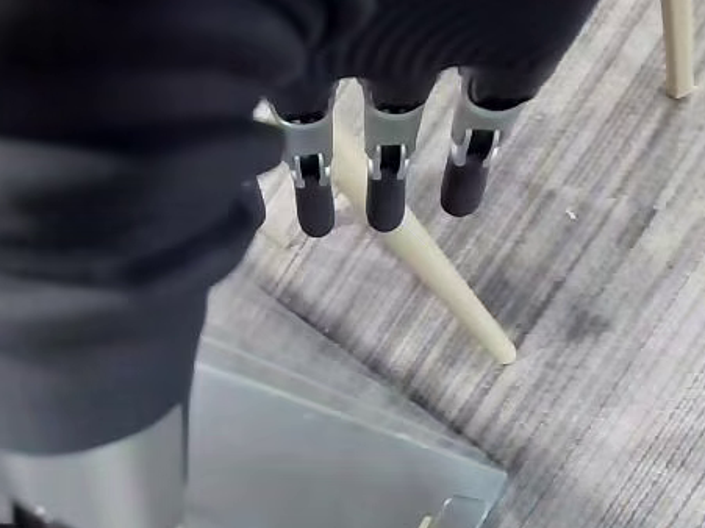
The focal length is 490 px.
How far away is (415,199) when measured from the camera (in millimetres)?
718

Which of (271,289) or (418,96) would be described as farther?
(271,289)

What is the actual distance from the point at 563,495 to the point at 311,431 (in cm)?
32.1

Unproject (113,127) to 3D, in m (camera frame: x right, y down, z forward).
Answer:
(-0.023, -0.013, 0.047)

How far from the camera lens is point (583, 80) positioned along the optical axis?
66.3cm

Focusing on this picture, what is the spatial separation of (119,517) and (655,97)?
0.686 metres

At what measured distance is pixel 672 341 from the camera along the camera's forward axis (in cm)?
47.8

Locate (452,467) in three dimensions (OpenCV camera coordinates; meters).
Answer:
(0.077, 0.158, 0.381)

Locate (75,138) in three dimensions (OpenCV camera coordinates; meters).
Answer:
(-0.026, -0.012, 0.046)

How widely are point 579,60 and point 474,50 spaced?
27.07 inches

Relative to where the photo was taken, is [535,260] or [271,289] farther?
[271,289]

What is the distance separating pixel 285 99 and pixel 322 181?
0.048 meters

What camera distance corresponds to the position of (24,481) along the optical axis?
0.061 meters

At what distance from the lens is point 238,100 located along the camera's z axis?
0.186ft

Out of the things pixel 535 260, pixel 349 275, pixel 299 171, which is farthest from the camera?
pixel 349 275

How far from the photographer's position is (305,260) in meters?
0.784

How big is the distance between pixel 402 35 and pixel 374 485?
290mm

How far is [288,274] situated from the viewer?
0.791 meters

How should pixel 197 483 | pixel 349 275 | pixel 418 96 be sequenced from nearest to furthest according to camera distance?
pixel 418 96
pixel 197 483
pixel 349 275

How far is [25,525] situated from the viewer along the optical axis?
6.4cm

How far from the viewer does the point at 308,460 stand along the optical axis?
10.36 inches

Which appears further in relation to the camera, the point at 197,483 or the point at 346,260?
the point at 346,260

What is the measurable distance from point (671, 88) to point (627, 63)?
0.259ft
